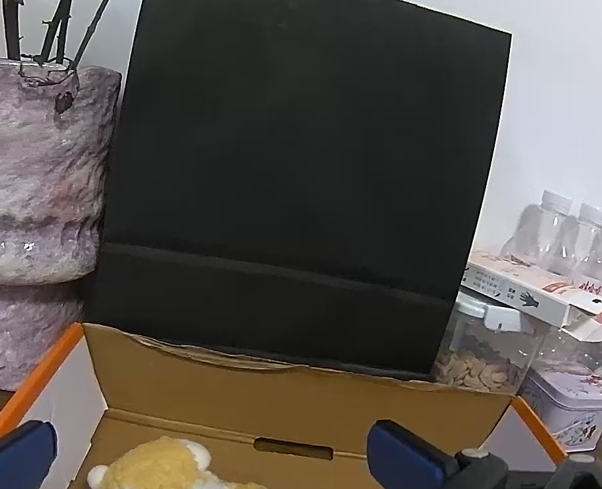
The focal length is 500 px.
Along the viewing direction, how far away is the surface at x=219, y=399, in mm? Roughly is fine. 321 millimetres
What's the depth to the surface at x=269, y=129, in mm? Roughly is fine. 308 millimetres
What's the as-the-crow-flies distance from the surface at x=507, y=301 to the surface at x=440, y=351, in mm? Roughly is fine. 69 millimetres
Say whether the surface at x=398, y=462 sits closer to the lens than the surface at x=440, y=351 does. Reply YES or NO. YES
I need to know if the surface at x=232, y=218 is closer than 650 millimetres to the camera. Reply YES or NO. YES
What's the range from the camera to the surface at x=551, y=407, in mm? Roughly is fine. 399 millimetres
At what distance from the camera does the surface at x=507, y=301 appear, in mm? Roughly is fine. 374 millimetres
